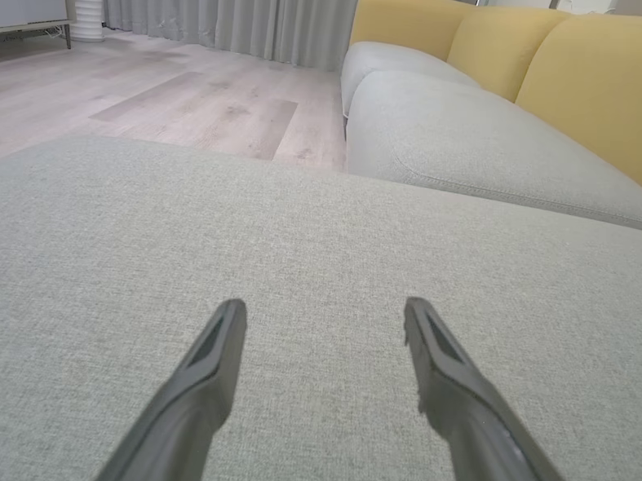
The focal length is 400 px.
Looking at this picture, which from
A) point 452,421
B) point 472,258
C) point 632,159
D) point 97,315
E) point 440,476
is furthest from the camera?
point 632,159

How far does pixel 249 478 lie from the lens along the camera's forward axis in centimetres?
15.5

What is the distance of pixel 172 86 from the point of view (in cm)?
217.7

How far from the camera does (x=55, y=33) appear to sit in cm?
267.8

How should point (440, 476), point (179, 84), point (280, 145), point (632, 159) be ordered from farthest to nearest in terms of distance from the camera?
point (179, 84), point (280, 145), point (632, 159), point (440, 476)

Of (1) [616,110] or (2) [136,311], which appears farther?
(1) [616,110]

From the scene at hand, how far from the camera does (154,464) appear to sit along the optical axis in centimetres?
5.8

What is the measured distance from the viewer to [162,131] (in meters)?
1.568

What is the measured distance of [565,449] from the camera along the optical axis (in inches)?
7.33

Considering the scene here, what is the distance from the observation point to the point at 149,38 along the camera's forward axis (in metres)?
3.316

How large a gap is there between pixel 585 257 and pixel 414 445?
27.9cm

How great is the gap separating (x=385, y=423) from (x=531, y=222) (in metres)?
0.321

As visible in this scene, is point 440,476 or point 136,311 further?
point 136,311

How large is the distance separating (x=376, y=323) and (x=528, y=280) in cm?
14.4

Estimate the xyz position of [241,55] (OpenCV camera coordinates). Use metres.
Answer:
(-0.659, -1.526, 3.423)

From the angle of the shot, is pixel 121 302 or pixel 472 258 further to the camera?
pixel 472 258

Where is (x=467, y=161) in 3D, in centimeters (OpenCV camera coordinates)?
(24.6, -13.3, 68.2)

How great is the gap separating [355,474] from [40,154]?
41.2 centimetres

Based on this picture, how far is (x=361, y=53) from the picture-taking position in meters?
2.110

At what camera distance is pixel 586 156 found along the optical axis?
83.9 cm

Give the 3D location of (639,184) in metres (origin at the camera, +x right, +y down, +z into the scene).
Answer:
(0.697, -0.123, 0.864)

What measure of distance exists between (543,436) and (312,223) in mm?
215

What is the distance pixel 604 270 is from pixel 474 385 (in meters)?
0.343
